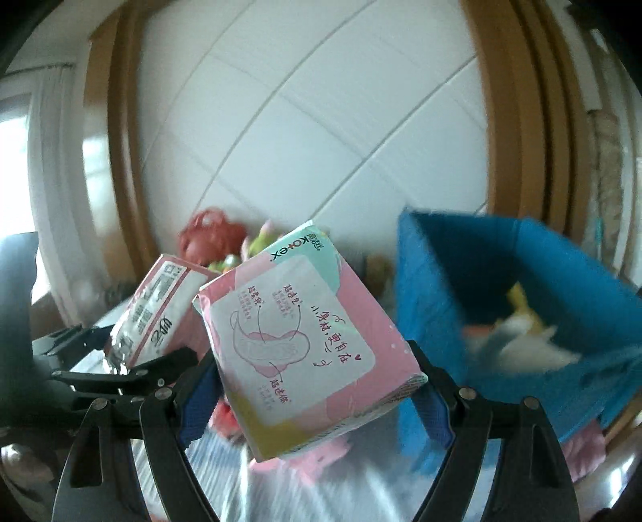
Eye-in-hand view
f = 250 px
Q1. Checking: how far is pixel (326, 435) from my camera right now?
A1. 7.7 cm

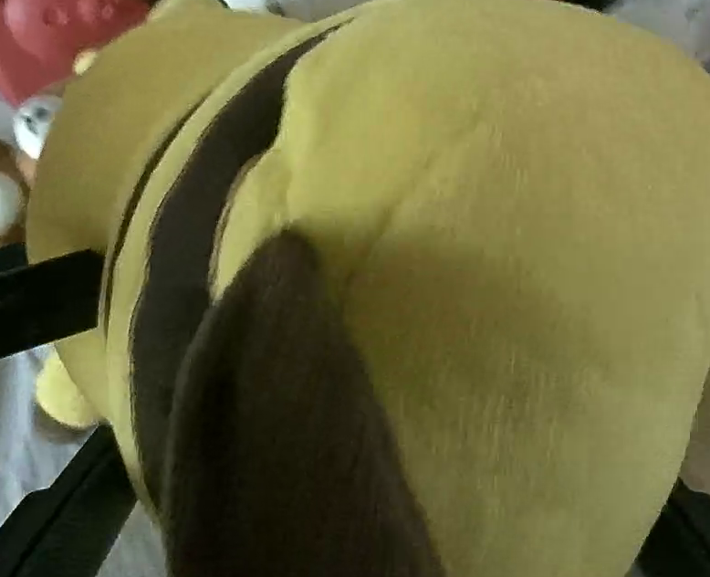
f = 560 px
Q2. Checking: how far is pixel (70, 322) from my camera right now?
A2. 11.7 cm

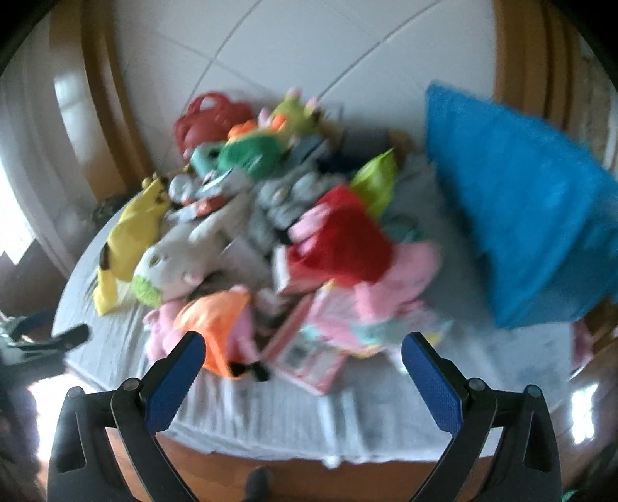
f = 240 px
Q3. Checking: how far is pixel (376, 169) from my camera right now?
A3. 33.6 cm

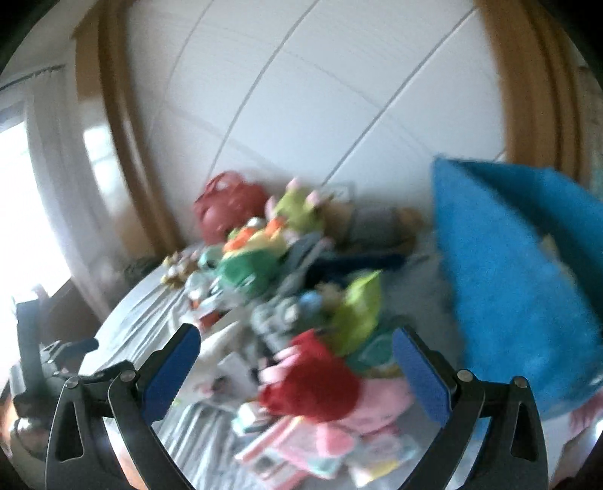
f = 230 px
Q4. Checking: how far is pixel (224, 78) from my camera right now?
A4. 65.7 cm

